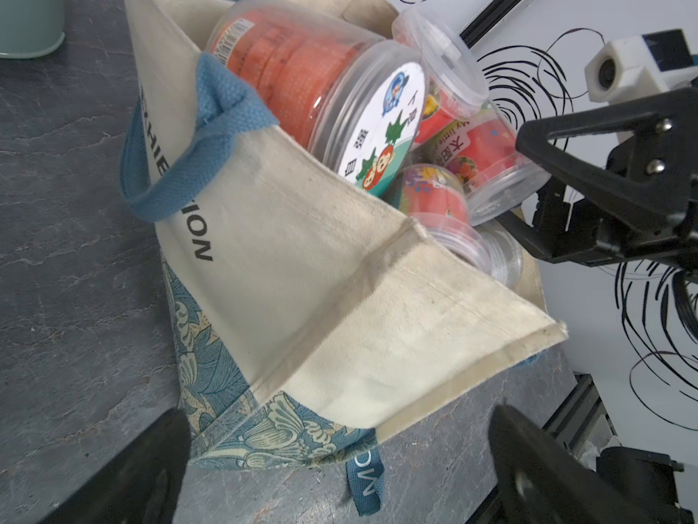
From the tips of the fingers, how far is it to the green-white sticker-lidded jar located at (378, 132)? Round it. 11 cm
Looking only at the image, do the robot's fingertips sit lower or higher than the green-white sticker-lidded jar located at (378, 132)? lower
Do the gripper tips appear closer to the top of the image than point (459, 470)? yes
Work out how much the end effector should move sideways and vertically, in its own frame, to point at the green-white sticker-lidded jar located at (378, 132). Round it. right: 2 cm, up: 6 cm
